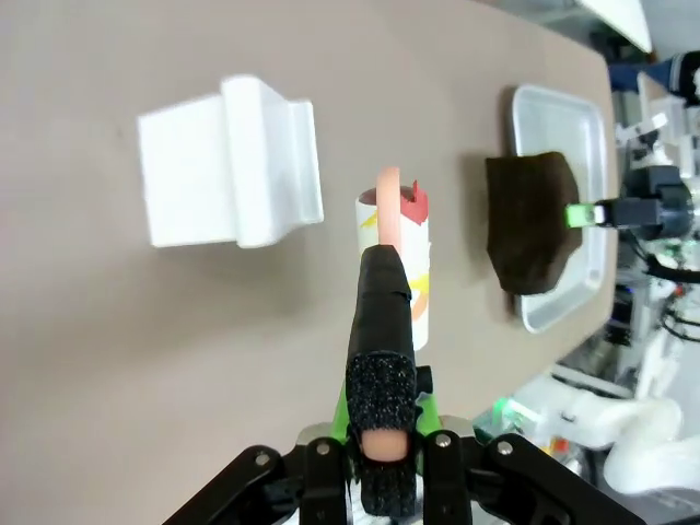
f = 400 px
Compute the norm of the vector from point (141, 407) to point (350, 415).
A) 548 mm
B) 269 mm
B
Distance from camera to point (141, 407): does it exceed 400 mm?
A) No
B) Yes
A
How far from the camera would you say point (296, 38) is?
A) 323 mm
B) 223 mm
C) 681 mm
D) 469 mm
A
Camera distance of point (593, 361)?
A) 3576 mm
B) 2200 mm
B
